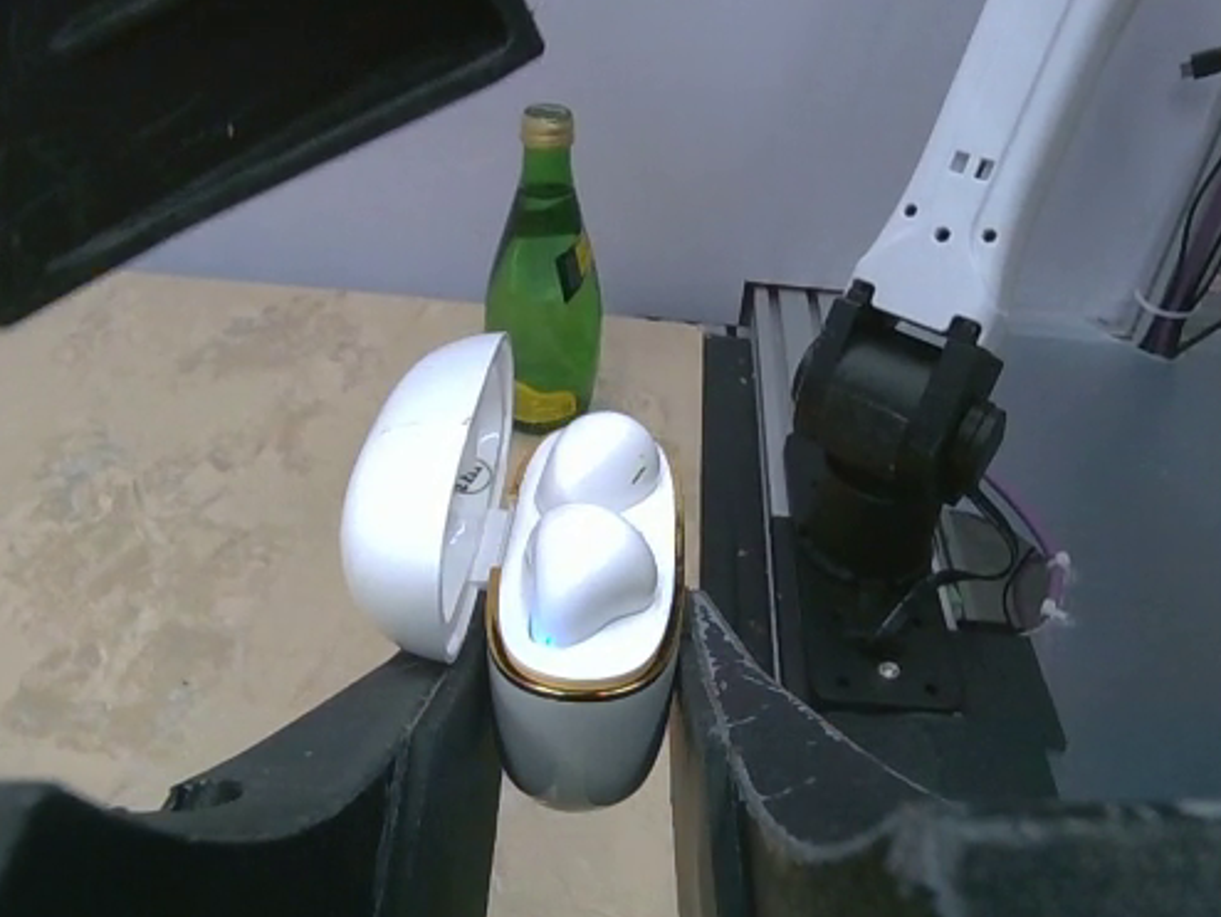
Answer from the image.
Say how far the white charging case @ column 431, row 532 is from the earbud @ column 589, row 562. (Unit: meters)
Around 0.018 meters.

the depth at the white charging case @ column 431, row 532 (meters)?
The white charging case @ column 431, row 532 sits about 0.098 meters away.

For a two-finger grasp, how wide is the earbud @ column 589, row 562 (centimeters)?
Just about 1.5 centimeters.

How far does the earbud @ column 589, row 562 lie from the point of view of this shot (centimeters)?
10.5 centimeters or so.

